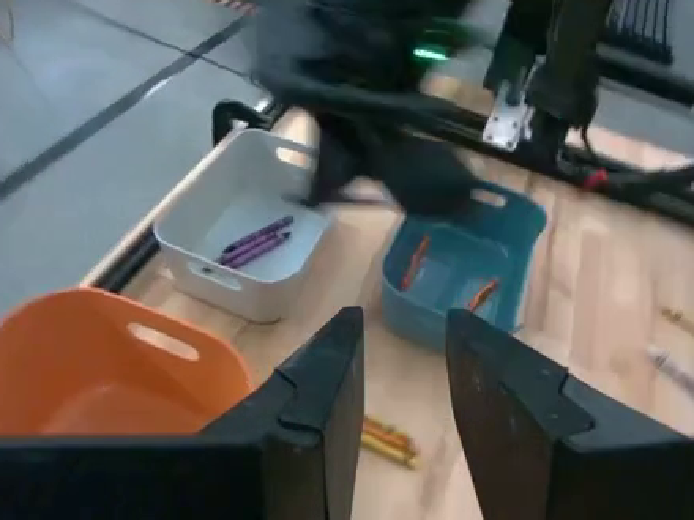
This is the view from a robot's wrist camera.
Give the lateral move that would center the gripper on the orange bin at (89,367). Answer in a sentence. Relative to the jaws, the side-to-side position of the orange bin is 23.5 cm to the left.
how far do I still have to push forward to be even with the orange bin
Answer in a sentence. The approach-axis offset between the TCP and the orange bin is 26.0 cm.
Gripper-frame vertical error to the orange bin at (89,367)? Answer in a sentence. The up/down offset of the orange bin at (89,367) from the tool axis, in the end effector's frame, is 18.6 cm down.
